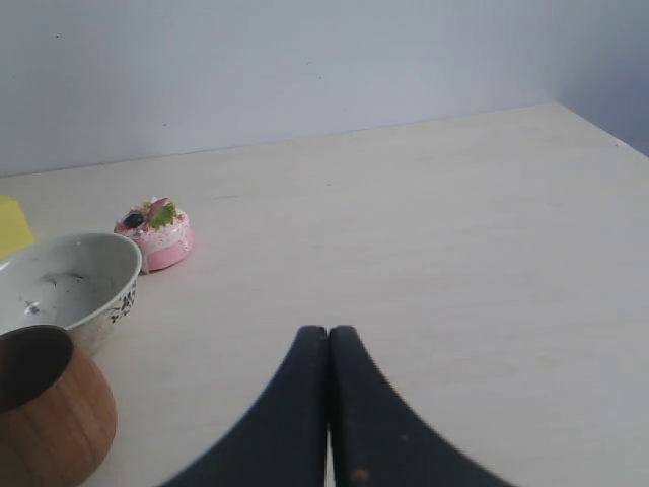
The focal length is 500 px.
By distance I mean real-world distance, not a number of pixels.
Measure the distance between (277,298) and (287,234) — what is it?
0.096 meters

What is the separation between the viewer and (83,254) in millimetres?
438

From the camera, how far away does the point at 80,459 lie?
0.875 ft

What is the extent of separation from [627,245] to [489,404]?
21.6 centimetres

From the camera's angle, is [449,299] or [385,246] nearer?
[449,299]

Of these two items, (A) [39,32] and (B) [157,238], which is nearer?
(B) [157,238]

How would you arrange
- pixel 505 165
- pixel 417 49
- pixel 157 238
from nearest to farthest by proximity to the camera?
pixel 157 238
pixel 505 165
pixel 417 49

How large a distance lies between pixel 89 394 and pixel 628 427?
0.983 feet

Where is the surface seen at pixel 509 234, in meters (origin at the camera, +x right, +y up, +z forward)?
(0.169, -0.010, 0.455)

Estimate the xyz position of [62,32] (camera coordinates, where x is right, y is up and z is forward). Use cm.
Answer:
(-31.6, 23.0, 61.1)

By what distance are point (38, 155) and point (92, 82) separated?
5.37 inches

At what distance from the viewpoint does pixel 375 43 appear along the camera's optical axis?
0.644m

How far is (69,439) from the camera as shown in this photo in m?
0.259

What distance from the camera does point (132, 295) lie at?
0.394 meters

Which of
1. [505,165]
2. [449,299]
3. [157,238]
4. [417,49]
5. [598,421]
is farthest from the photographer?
[417,49]

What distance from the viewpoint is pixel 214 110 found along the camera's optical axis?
672mm

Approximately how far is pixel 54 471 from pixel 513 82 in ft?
2.200

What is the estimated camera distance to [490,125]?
66.7cm

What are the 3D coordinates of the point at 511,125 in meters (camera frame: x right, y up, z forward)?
(0.247, 0.129, 0.660)

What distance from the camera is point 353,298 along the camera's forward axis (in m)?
0.401

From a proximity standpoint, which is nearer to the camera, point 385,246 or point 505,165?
point 385,246

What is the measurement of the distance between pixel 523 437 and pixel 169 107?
1.866 ft

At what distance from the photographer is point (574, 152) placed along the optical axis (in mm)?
576
